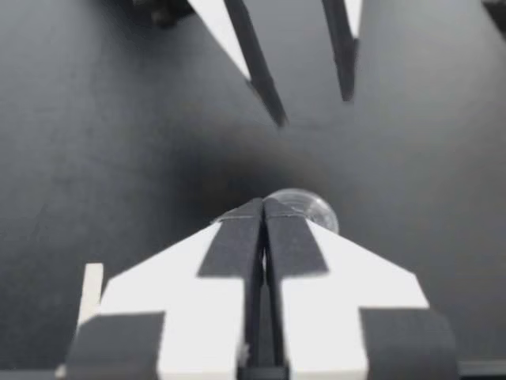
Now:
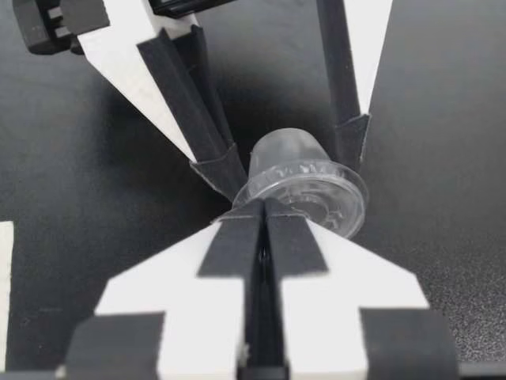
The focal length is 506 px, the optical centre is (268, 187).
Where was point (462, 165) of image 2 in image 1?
[428, 248]
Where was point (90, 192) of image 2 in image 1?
[161, 247]
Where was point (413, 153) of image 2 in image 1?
[393, 237]
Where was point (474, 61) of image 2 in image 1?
[438, 176]
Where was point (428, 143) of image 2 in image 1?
[404, 231]
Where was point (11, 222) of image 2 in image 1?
[103, 264]
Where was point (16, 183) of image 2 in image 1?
[108, 236]
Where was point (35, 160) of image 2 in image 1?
[123, 221]
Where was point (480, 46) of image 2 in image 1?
[442, 166]
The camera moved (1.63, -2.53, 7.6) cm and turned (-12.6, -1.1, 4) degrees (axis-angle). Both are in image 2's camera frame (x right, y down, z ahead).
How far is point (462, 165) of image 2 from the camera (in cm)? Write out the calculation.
Same point in image 1: (428, 248)
Lens distortion: small
With the camera's turn undone = (428, 248) rotated by (12.6, 1.1, -4) degrees = (439, 125)
Parallax in y = 125 - 165 = -40 px
Pixels from centre = 125 - 187 = -62 px
Depth = (focal length · move down - pixels from centre · move ahead) / parallax = (506 · (-2.53) - (-62) · 7.6) / (-40) = (-1280.18 - (-471.2)) / (-40) = -808.98 / (-40) = 20.2 cm
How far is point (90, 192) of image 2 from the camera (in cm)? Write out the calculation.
Same point in image 1: (161, 247)
Lens distortion: small
With the camera's turn undone = (161, 247) rotated by (12.6, 1.1, -4) degrees = (172, 142)
Parallax in x = 172 - 90 = 82 px
Pixels from centre = 172 - 268 = -96 px
Depth = (focal length · move right - pixels from centre · move ahead) / parallax = (506 · 1.63 - (-96) · 7.6) / 82 = (824.78 - (-729.6)) / 82 = 1554.38 / 82 = 19.0 cm
